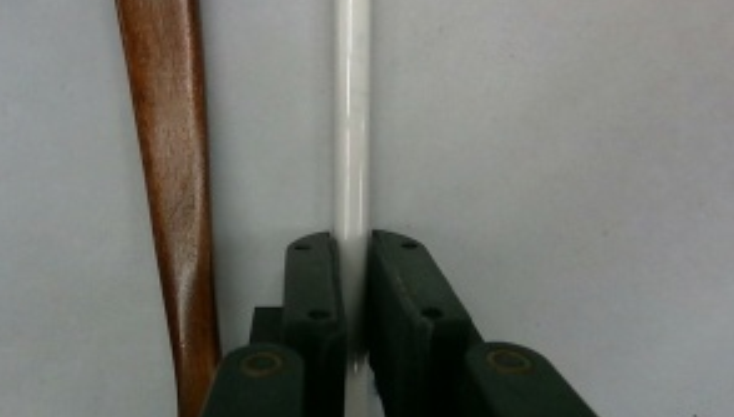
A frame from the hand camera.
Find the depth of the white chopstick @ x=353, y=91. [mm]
107

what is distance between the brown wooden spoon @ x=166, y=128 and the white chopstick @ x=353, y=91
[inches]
1.4

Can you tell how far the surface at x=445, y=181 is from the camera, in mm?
111

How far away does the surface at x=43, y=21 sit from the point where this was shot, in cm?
9.9

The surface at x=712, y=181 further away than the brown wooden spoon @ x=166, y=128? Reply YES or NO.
YES.

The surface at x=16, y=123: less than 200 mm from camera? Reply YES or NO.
YES.

